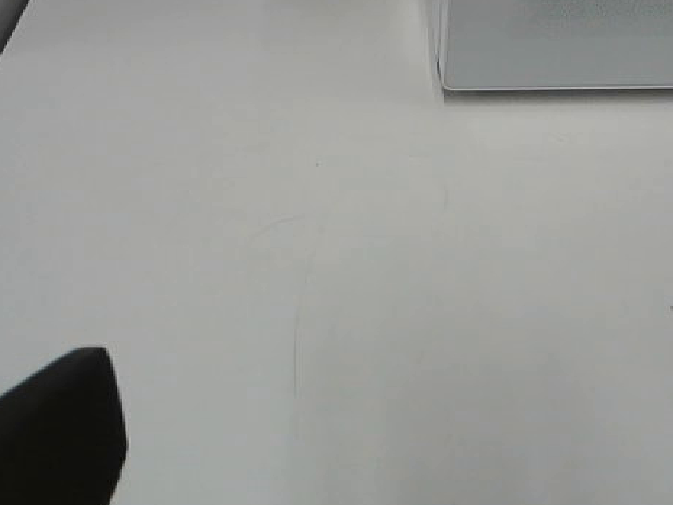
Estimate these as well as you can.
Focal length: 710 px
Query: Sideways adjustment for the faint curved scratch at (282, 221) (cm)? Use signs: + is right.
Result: -7.6
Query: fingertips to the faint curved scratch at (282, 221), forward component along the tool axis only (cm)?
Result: 33.4
